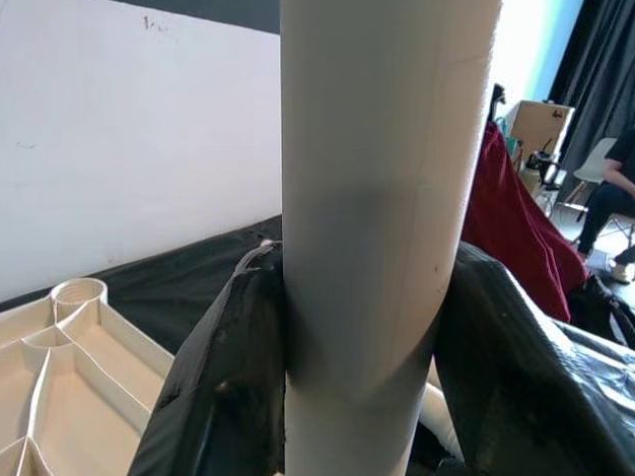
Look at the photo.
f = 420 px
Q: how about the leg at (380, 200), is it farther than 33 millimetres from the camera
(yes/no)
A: Yes.
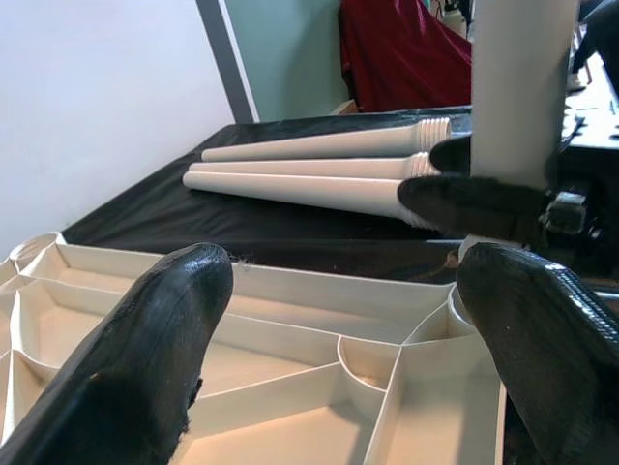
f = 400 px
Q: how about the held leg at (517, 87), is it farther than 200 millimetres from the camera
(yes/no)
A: No.
